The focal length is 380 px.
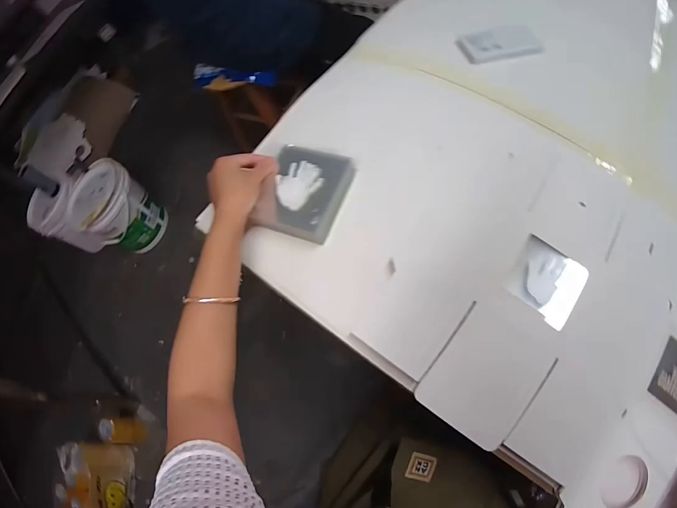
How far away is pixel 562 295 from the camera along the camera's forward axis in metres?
0.364

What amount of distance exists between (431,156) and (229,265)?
29.4 centimetres

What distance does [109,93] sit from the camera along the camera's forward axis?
1.837 m

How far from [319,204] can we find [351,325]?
0.512 feet

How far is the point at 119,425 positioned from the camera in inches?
46.63

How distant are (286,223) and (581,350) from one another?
397 mm

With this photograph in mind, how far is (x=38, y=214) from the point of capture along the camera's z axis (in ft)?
4.291

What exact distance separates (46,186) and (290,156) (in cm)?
143.3

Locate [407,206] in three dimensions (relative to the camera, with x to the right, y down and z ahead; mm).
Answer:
(87, -61, 476)

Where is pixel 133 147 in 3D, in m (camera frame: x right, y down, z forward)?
(-1.106, -0.599, 1.814)

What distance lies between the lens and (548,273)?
1.251ft

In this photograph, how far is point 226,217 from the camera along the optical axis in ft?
1.442

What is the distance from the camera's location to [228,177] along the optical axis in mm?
461

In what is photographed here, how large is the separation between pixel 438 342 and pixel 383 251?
12.9 cm

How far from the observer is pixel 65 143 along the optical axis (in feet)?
5.512

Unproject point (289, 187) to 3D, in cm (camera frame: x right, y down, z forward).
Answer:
(-6.4, -8.8, 49.7)

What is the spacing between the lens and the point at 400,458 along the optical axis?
1.421ft

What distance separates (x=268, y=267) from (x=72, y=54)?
2.149 metres
